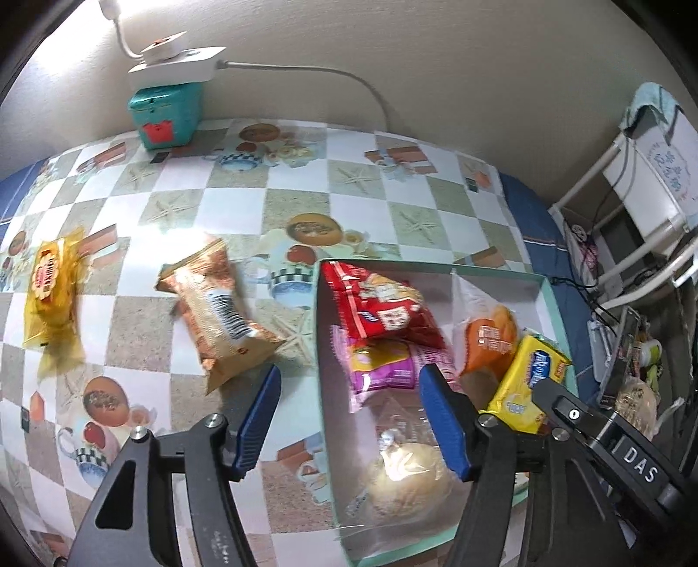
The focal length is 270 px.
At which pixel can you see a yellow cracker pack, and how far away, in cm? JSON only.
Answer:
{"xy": [528, 384], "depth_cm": 16.6}

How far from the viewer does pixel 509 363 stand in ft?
0.604

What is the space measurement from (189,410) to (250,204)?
19.4cm

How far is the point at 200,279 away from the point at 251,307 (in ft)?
0.167

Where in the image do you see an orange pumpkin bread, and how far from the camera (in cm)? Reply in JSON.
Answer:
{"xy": [489, 336], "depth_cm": 18.3}

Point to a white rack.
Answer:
[646, 175]

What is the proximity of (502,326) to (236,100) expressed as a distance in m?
0.411

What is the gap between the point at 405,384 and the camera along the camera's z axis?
0.160m

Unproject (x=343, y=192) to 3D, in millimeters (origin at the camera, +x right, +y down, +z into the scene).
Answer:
(-4, -118, 276)

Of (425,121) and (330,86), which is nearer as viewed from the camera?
(330,86)

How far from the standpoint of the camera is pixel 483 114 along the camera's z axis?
31.2cm

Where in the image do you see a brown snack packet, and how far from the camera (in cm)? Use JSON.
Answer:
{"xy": [218, 314], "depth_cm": 15.4}

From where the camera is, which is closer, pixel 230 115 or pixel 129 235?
pixel 129 235

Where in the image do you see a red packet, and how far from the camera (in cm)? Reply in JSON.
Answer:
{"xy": [380, 305], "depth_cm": 17.5}

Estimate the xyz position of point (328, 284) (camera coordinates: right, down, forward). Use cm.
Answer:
(-1.4, -1.1, 19.4)

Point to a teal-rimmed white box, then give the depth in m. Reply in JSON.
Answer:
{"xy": [436, 269], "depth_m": 0.234}

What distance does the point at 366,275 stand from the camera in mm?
190

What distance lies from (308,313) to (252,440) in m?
0.148

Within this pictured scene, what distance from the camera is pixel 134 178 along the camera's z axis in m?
0.218

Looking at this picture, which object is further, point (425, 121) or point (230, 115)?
point (425, 121)

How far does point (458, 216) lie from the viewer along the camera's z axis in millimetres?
310

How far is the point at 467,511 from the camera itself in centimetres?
3.9

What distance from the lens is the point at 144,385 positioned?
5.99 inches
